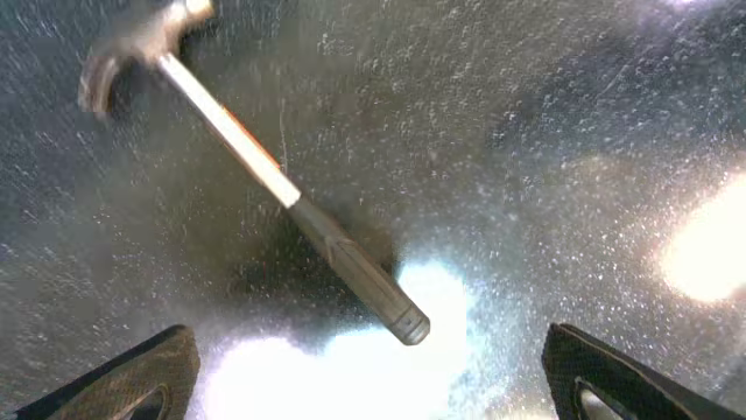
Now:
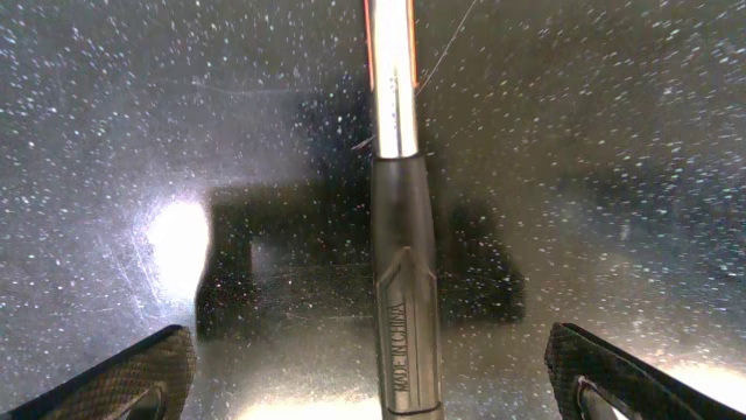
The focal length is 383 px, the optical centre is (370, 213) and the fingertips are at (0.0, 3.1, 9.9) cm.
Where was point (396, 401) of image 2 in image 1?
[387, 316]
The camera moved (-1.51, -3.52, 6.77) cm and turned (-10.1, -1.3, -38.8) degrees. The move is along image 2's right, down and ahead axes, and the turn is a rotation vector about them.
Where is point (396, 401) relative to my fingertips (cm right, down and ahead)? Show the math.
Same point in image 1: (387, 316)
Lens distortion: small
With the camera's turn undone = (387, 316) rotated by (10.1, 1.3, 38.8) degrees = (350, 242)
Parallax in y = 242 - 401 = -159 px
Pixels from centre = 242 - 213 = 29 px
Depth = (focal length × move down - pixels from centre × move ahead) / parallax = (383 × (-3.52) - 29 × 6.77) / (-159) = (-1348.16 - 196.33) / (-159) = -1544.49 / (-159) = 9.7 cm
Right of the camera = (x - centre x) × depth / focal length = (396 - 370) × 9.7 / 383 = 0.7 cm
Down from the camera = (y - centre y) × depth / focal length = (401 - 213) × 9.7 / 383 = 4.8 cm
From the fingertips = (right, down, depth) - fingertips = (0.7, 4.8, 9.7) - (0.0, 3.1, 9.9) = (0.7, 1.7, -0.2) cm
Between the fingers? maybe
